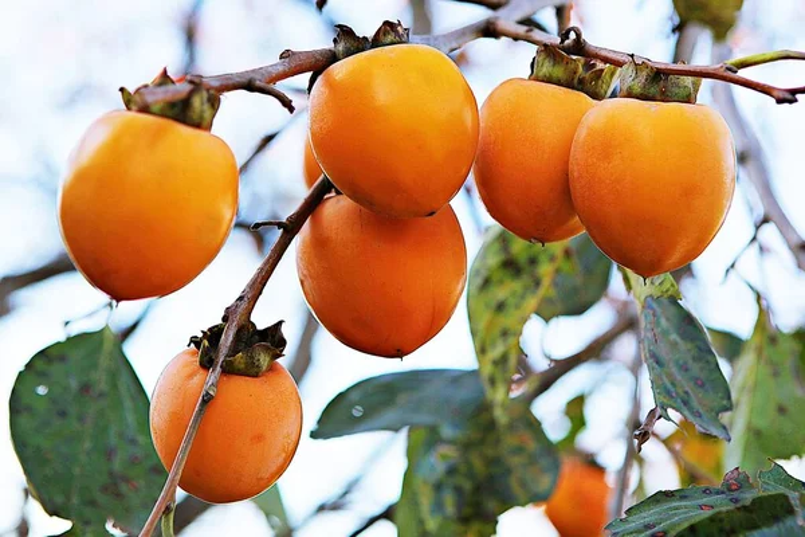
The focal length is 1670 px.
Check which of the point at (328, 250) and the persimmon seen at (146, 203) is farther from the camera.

the point at (328, 250)

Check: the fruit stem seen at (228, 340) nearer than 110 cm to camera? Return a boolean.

true

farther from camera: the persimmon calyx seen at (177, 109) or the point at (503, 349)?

the point at (503, 349)

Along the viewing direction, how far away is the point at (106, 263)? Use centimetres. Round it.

60 cm

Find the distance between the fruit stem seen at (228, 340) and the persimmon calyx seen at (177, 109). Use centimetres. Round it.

10 cm

